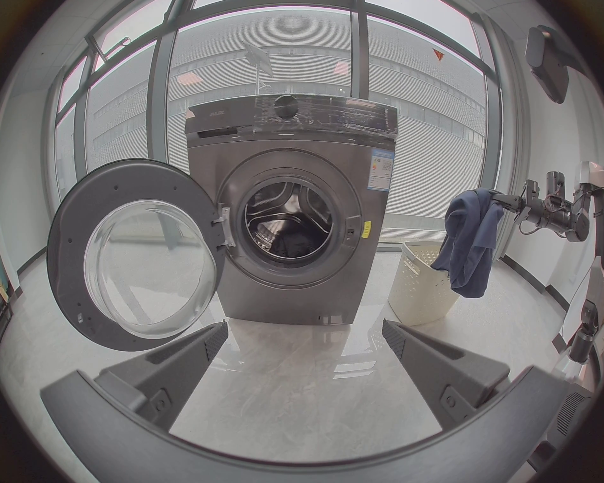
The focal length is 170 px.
What's the as-the-crow-flies distance from the point at (396, 224) to the drum seen at (289, 241)?
1.113 meters
Which is the more distant of the point at (268, 174) and the point at (234, 301)?
The point at (234, 301)
Which of these two is further from the camera: the point at (396, 172), the drum seen at (289, 241)?
The point at (396, 172)
How far is it from the point at (268, 174) over to the point at (396, 172)?
1.149 meters
Tell me the distance from the viewpoint to the point at (388, 301).
0.822 meters
Depth reading at the point at (396, 224)?
1.331 meters
what is distance of the point at (254, 316) to the camera
0.675 meters
